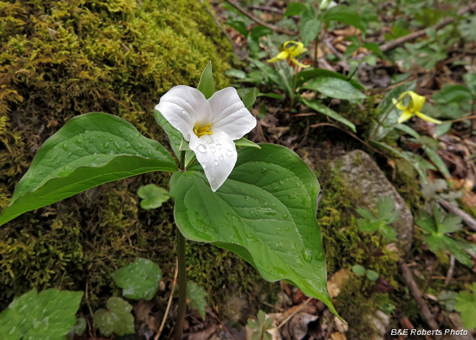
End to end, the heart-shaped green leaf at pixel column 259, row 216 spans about 0.118 meters.
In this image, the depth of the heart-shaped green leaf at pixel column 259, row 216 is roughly 0.172 meters.
